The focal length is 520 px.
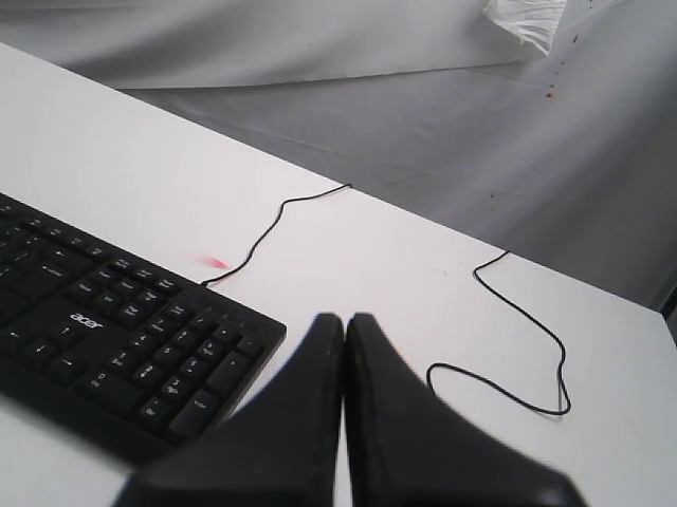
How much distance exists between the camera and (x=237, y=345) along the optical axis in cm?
35.8

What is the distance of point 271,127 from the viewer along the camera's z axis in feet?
4.142

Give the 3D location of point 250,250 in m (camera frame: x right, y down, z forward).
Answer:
(-0.086, 0.018, 0.511)

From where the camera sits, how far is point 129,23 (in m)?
1.222

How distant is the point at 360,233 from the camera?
607mm

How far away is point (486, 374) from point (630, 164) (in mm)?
885

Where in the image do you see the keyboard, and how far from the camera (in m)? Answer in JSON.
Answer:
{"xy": [117, 329], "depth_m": 0.341}

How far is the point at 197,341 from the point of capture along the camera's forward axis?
350 millimetres

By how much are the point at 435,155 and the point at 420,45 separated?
241 mm

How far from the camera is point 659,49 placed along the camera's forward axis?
1.047m

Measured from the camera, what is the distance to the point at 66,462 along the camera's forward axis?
27.8cm

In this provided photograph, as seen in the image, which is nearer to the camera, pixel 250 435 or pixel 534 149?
pixel 250 435

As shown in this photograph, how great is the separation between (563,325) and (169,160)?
1.590 ft

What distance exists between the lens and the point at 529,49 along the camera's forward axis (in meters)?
1.083

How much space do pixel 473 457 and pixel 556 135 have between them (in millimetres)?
1193

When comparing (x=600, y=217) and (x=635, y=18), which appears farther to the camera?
(x=600, y=217)

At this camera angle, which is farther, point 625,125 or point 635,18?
point 625,125

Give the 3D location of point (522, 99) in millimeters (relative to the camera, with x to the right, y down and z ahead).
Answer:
(396, -285, 1126)
